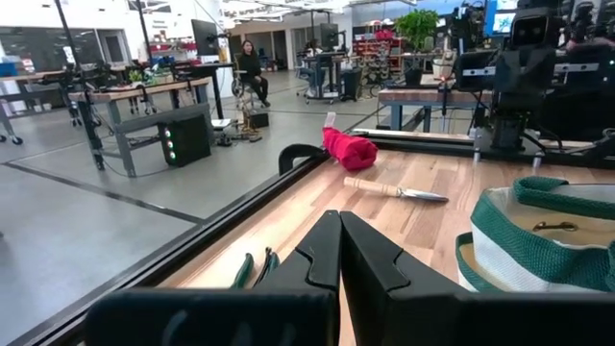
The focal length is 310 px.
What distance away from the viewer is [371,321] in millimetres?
70

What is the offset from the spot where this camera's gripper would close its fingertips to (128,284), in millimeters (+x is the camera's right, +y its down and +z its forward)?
(-220, 106, 247)

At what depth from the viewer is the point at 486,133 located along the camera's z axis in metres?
0.726

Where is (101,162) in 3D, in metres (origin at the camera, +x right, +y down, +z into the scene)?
(-2.468, -0.151, 3.655)

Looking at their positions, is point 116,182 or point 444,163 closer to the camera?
point 444,163

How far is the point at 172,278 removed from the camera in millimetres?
380

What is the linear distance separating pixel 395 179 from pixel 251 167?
287.4cm

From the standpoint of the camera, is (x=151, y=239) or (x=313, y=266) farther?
(x=151, y=239)

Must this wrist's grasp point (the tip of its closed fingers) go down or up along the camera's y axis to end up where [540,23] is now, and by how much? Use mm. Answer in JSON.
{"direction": "up", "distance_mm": 246}

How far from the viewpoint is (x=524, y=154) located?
642mm

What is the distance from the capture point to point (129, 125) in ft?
10.501

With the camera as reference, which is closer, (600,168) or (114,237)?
(600,168)

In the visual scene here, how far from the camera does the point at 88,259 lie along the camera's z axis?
78.28 inches

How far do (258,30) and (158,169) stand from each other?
2953mm

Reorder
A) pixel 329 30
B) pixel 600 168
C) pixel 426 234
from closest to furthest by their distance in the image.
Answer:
pixel 426 234
pixel 600 168
pixel 329 30

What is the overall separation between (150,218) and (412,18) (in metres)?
2.343

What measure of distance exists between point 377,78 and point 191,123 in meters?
2.938

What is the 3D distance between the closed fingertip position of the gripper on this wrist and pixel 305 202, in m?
0.438

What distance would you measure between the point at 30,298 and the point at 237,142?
2.825 metres

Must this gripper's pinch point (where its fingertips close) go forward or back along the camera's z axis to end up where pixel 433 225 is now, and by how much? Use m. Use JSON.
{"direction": "forward", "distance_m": 0.337}

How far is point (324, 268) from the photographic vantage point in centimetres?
6.7

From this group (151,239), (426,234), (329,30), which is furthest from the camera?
(329,30)

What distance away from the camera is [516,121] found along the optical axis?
637 millimetres

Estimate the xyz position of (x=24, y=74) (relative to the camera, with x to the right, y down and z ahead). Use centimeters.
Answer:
(-379.3, -134.5, 409.9)

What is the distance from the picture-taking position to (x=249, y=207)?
0.517 metres

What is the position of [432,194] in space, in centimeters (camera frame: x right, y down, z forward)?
(20.3, 3.1, 51.2)

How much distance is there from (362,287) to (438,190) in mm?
522
